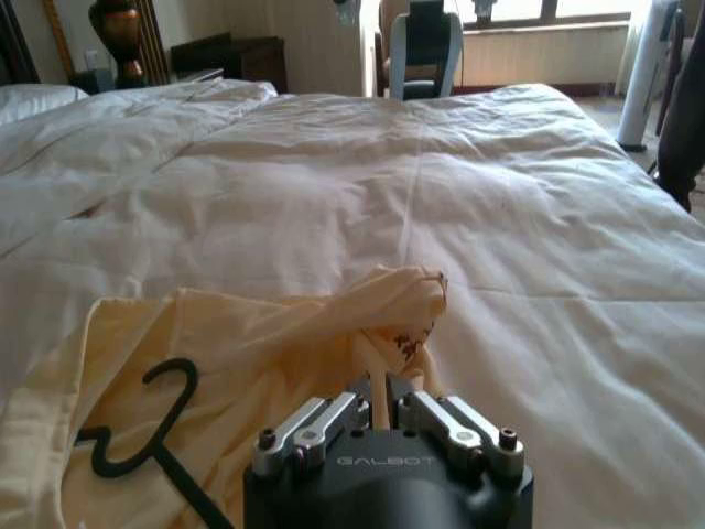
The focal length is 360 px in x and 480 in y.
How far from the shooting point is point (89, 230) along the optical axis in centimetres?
58.1

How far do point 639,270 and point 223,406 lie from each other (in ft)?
1.572

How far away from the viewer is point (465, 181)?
0.624 meters

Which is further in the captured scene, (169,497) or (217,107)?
(217,107)

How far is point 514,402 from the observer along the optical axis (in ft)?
1.010

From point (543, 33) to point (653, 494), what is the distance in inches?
159.75

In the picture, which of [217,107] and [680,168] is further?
[217,107]

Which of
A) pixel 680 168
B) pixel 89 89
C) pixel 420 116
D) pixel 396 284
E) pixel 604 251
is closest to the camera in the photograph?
pixel 396 284

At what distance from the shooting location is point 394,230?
0.530 meters

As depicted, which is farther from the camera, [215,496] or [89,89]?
[89,89]

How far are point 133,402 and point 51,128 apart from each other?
31.32 inches

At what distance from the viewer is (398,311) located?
312 millimetres

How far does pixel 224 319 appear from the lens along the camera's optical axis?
39.2cm

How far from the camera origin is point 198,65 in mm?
2354

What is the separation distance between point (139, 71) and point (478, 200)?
1939mm

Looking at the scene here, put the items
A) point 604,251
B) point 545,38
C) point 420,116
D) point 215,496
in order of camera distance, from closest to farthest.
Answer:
point 215,496 < point 604,251 < point 420,116 < point 545,38

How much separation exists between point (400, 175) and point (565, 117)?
51.5 cm

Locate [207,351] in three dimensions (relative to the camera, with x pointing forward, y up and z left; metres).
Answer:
(0.370, -0.061, 0.155)

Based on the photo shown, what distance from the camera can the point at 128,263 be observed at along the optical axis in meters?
0.524

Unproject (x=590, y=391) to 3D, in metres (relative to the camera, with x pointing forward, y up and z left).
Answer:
(0.312, -0.078, -0.205)

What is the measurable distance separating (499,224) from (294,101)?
2.988 ft

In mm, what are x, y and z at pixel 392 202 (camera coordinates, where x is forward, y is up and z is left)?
(597, 88, -60)

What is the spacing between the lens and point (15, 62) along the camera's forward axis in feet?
4.842
